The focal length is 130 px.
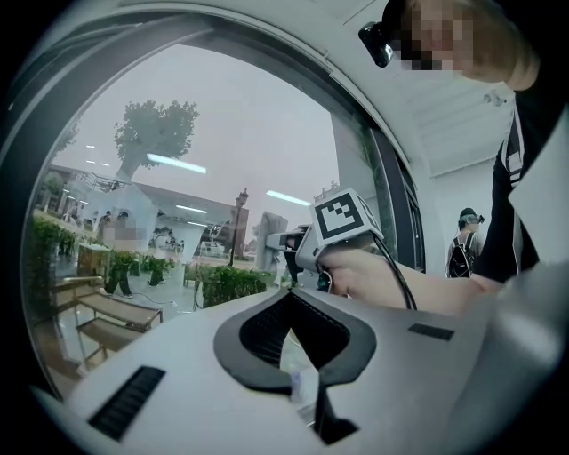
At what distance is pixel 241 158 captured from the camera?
552 mm

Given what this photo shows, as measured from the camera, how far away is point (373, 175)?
1016 mm

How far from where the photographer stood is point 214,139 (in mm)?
498

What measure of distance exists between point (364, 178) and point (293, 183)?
0.73 m

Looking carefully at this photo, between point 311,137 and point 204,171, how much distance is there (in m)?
0.70

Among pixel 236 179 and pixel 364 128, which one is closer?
pixel 236 179

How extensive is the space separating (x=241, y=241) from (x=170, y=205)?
30.1cm

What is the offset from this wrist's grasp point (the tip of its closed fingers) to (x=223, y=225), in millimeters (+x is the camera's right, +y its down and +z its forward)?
(-246, -55, 373)

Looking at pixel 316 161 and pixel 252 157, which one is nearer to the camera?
pixel 252 157

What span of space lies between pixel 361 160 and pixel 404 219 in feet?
2.08

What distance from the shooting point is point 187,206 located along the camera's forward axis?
0.43 metres

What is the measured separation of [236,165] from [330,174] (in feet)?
1.93

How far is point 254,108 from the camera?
2.006ft

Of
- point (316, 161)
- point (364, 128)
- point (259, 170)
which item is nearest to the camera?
point (259, 170)

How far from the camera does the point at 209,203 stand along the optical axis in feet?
1.53

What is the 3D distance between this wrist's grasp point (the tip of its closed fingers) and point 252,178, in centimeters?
55.1

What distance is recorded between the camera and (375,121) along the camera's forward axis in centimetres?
66.3

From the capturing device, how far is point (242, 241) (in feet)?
1.67

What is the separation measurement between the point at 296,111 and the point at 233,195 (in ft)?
2.49

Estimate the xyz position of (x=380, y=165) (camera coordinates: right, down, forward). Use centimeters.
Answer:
(80.8, -51.2, 95.1)

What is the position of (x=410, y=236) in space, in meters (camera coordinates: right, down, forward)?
(0.823, 0.075, 0.703)

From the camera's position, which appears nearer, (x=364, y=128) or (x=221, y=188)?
(x=221, y=188)

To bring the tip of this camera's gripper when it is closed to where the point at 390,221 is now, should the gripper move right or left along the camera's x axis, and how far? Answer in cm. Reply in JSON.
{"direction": "right", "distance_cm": 75.4}

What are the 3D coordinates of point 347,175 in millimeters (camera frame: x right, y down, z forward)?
(450, -371, 908)

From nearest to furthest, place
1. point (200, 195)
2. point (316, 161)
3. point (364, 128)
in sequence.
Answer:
point (200, 195) → point (316, 161) → point (364, 128)

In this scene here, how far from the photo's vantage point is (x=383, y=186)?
3.011ft

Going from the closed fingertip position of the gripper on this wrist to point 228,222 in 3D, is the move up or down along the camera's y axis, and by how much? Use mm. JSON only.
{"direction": "up", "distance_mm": 65}
